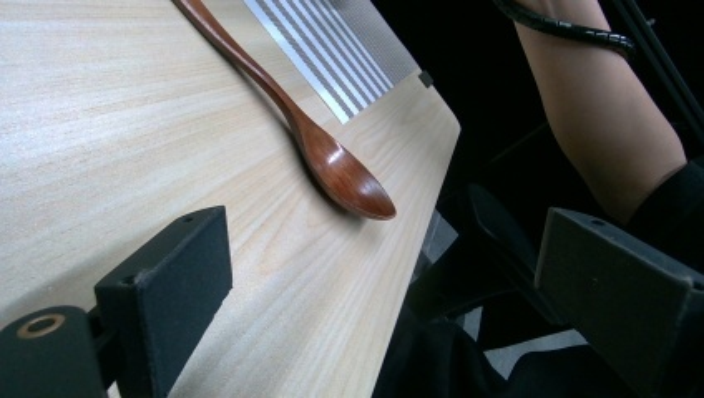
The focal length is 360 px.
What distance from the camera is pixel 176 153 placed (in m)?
0.138

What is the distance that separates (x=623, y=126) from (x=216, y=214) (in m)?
0.360

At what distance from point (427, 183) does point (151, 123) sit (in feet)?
0.729

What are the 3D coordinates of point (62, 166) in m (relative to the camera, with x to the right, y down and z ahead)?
(-0.086, -0.010, 0.106)

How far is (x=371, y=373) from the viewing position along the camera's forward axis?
15.4 centimetres

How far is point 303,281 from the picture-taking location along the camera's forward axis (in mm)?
153

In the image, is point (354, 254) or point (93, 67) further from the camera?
point (354, 254)

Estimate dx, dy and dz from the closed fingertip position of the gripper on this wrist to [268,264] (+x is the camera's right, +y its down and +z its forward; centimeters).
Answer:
(-4.3, 1.9, 3.0)

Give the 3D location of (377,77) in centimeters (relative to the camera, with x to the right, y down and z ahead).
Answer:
(2.5, -11.9, 34.9)

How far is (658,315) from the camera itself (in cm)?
6.3

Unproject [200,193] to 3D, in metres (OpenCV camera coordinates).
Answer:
(-0.058, -0.002, 0.137)

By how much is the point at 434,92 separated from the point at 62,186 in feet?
1.490

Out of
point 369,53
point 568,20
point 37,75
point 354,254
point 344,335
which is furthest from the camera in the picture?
point 369,53

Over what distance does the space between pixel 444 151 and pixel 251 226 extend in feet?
0.932

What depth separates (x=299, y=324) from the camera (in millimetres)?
140

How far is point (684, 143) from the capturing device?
41.79 inches

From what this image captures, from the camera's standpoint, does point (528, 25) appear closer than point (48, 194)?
No

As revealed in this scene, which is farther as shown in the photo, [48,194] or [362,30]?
[362,30]

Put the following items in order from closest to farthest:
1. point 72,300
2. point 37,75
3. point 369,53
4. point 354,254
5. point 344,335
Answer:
point 72,300 < point 37,75 < point 344,335 < point 354,254 < point 369,53

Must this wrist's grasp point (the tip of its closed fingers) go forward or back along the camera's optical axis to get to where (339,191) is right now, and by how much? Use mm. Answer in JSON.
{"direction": "forward", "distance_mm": 75}

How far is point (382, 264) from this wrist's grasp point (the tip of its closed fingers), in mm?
93

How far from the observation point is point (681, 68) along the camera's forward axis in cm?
99.3

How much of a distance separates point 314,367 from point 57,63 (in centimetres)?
13.9

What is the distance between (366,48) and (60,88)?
0.964 feet

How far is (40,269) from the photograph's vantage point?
91mm

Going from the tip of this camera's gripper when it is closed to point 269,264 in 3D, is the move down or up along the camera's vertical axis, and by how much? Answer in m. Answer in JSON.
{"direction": "down", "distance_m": 0.019}

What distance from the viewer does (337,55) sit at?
11.91 inches
